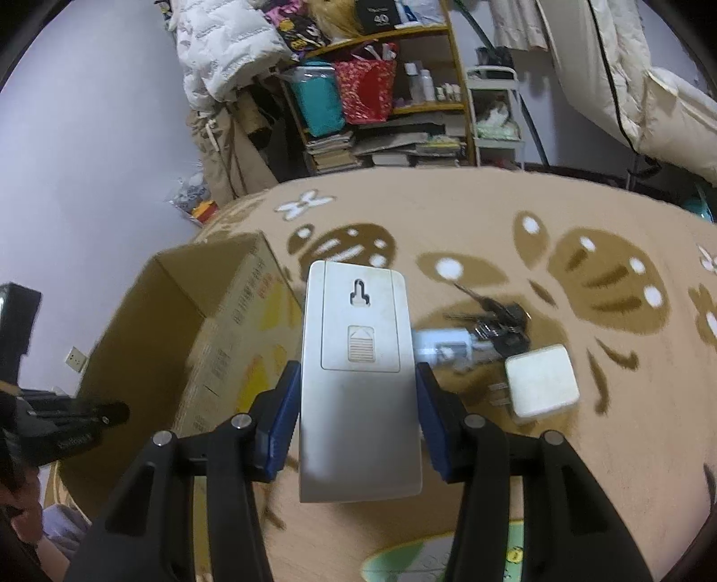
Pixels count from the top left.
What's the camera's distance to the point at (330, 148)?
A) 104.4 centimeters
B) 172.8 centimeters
A
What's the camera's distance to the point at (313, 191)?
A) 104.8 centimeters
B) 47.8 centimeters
B
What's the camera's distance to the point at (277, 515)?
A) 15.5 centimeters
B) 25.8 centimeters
A
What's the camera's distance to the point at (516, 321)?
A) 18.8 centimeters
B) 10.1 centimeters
A
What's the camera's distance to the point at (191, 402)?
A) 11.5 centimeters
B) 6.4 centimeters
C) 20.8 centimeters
A
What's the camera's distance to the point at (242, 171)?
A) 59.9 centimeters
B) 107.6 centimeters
B
